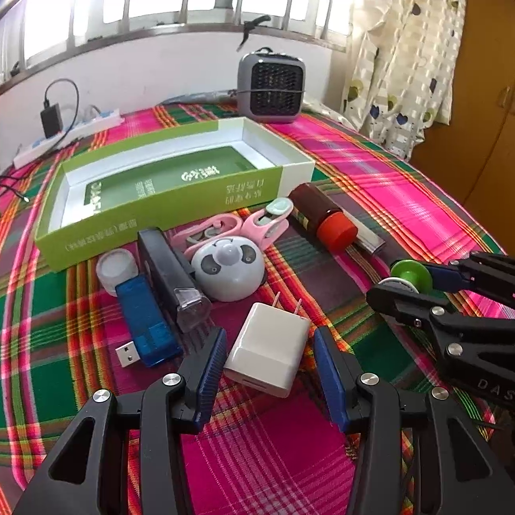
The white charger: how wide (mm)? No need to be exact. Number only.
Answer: 31
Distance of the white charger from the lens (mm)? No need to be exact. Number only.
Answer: 105
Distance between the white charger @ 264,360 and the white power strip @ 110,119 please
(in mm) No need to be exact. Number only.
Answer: 508
